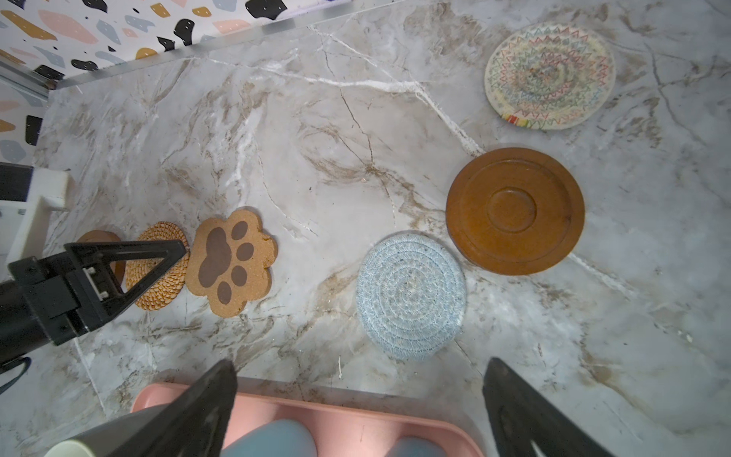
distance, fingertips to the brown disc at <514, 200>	20.8 centimeters
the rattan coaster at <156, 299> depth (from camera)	32.6 centimeters
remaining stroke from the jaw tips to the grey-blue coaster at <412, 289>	12.8 centimeters
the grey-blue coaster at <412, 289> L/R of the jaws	right
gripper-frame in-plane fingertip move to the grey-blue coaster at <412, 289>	5.2 centimeters right, then 7.0 centimeters down
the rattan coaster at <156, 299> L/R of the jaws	left
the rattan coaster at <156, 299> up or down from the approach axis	down
